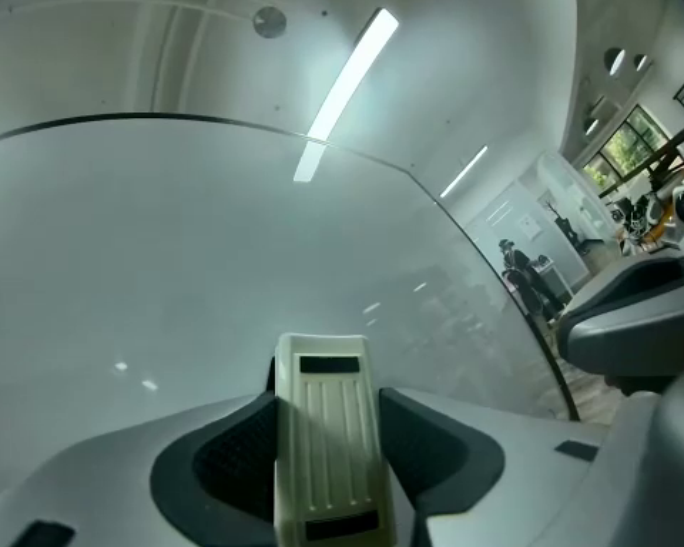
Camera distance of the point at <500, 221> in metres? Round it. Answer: 4.13
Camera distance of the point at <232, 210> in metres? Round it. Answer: 0.20
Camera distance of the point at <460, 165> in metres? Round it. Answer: 4.61
